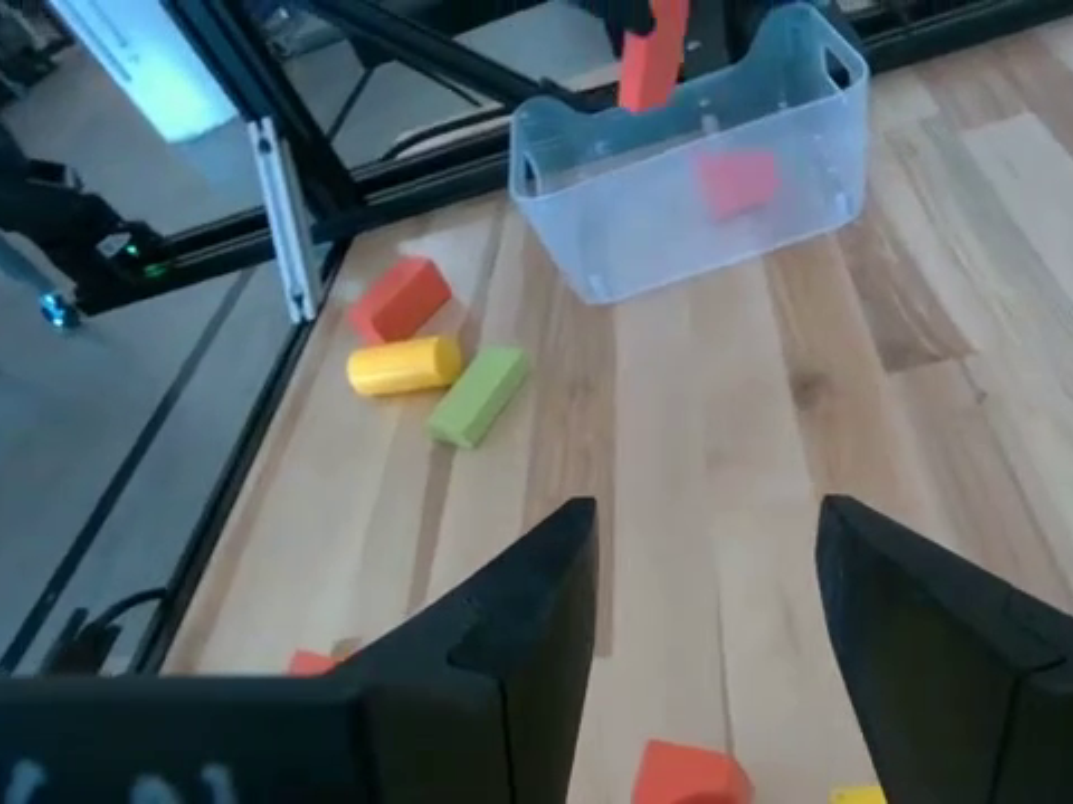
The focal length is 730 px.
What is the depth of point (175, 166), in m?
3.380
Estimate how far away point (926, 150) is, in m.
0.434
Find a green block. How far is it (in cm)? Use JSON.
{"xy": [468, 409], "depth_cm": 38.0}
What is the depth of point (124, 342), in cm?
242.5
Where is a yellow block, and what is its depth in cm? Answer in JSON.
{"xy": [399, 367], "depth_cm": 41.1}
